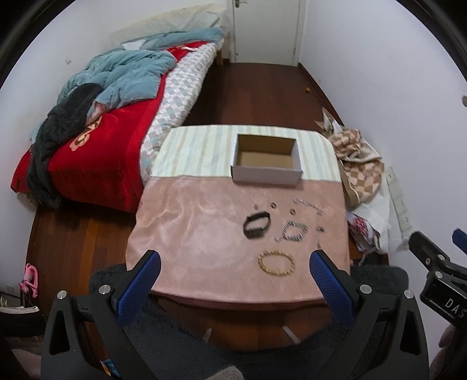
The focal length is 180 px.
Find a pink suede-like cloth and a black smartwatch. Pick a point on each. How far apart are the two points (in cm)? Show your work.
Pink suede-like cloth: pixel (192, 219), depth ≈ 44.2 cm
Black smartwatch: pixel (255, 232), depth ≈ 42.1 cm
Offset in the image plane ≈ 16.0 cm
Depth offset = 44.2 − 42.1 = 2.1 cm
Distance = √(offset in the image plane² + depth offset²) = √(16.0² + 2.1²) = 16.1 cm
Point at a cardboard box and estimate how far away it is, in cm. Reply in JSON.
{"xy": [270, 160], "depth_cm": 52.4}
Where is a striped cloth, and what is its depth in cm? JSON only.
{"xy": [200, 150], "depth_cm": 55.0}
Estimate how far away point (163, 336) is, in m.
0.255
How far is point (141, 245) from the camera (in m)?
0.404
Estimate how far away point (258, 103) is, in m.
1.399
